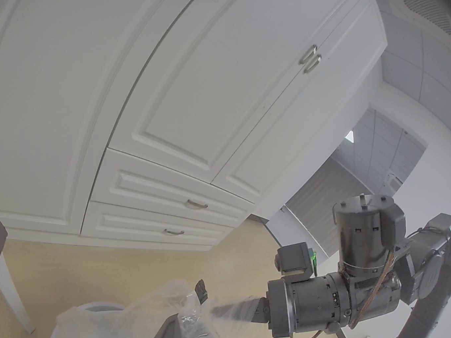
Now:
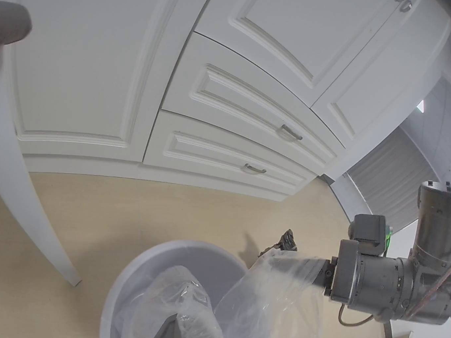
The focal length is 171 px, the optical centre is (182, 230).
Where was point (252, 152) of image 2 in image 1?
[168, 221]
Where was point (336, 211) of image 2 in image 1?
[270, 247]
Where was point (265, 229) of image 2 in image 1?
[189, 278]
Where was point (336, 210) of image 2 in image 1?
[270, 246]
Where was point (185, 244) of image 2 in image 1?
[97, 304]
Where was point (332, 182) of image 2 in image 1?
[267, 221]
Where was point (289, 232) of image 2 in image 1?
[201, 283]
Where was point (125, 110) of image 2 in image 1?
[64, 200]
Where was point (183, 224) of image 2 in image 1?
[115, 281]
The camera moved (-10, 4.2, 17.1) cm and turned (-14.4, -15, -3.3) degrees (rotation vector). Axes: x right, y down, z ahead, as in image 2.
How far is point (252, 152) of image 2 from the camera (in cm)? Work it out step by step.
Match in image 1: (168, 221)
Lens distortion: too large to triangulate
Estimated depth ≈ 51.6 cm
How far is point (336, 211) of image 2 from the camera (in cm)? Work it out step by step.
Match in image 1: (270, 247)
Lens distortion: too large to triangulate
Estimated depth ≈ 144.1 cm
